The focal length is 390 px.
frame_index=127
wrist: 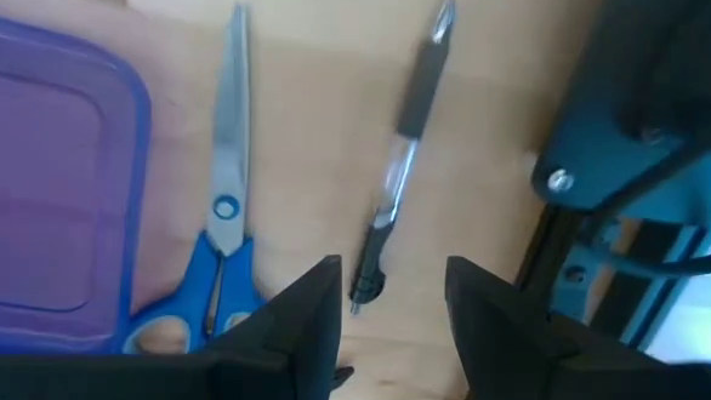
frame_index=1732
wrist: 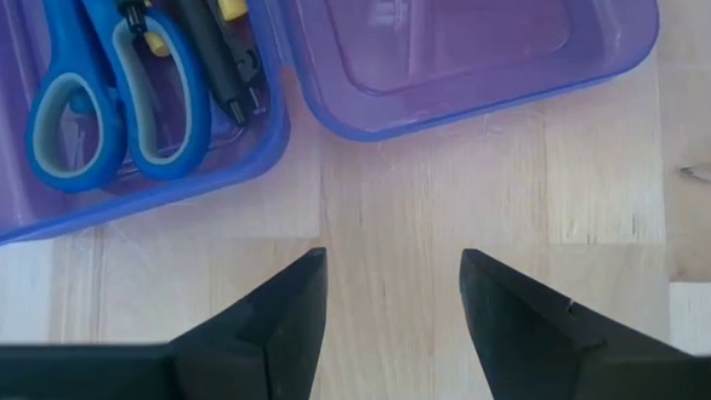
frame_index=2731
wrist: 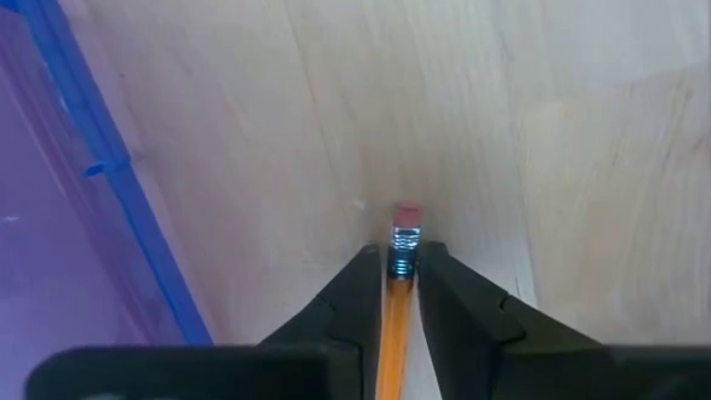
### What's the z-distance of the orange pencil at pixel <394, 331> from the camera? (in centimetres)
Roughly 10.8 cm

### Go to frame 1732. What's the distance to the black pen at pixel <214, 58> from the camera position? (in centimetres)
Roughly 15.0 cm

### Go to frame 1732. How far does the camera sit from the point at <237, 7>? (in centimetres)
Roughly 15.3 cm

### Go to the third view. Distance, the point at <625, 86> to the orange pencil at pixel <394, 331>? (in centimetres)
Roughly 8.4 cm

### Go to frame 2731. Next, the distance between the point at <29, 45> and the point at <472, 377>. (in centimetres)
Roughly 12.3 cm

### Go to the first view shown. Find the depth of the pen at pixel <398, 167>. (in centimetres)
Roughly 16.7 cm

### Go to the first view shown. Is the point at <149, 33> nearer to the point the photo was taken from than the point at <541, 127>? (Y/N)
Y

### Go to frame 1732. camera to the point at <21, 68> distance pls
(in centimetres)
Roughly 17.2 cm

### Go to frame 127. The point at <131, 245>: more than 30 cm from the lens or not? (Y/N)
N

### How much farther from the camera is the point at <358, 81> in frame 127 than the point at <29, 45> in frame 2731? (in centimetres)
5.8 cm

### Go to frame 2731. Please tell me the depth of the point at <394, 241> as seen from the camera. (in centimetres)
Roughly 10.2 cm

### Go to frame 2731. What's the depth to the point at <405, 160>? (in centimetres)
Roughly 9.8 cm

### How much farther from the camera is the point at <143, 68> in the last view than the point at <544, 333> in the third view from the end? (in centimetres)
3.4 cm

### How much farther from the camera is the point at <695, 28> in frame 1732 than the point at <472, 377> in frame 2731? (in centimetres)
9.3 cm

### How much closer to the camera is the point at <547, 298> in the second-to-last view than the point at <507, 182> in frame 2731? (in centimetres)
2.6 cm

